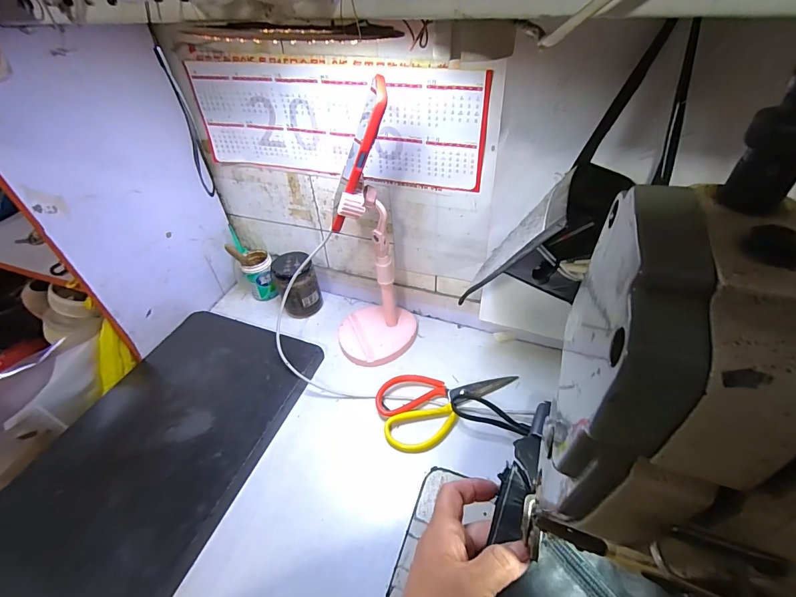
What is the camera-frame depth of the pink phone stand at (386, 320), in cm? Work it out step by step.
Opposite edges: (384, 205), (354, 363)
Real size across the view ≈ 23.0 cm
Apparent size = √((384 − 354)² + (363 − 205)²) = 161 px
Focal length ≈ 380 px
Distance from the camera = focal length × real size ÷ apparent size = 380 × 23.0 ÷ 161 = 54.3 cm
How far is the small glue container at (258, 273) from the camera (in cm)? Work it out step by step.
Opposite edges: (265, 252), (260, 300)
Real size across the view ≈ 8.9 cm
Apparent size = √((265 − 260)² + (300 − 252)²) = 48 px
Distance from the camera = focal length × real size ÷ apparent size = 380 × 8.9 ÷ 48 = 70.5 cm
